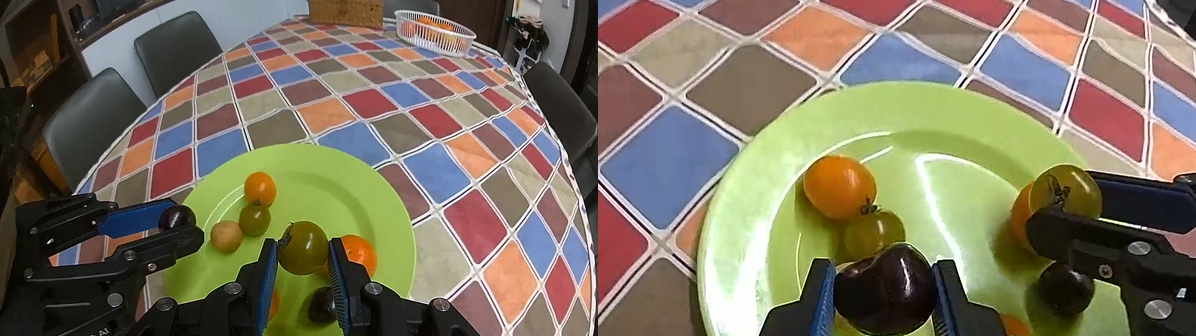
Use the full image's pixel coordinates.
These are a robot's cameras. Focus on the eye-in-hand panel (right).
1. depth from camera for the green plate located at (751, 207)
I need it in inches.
I'd say 7.5 inches.
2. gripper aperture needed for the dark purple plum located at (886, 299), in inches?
I'd put it at 1.1 inches.
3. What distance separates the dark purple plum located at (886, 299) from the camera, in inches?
4.1 inches from the camera.
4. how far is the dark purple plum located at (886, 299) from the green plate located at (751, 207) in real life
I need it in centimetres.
roughly 10.9 centimetres
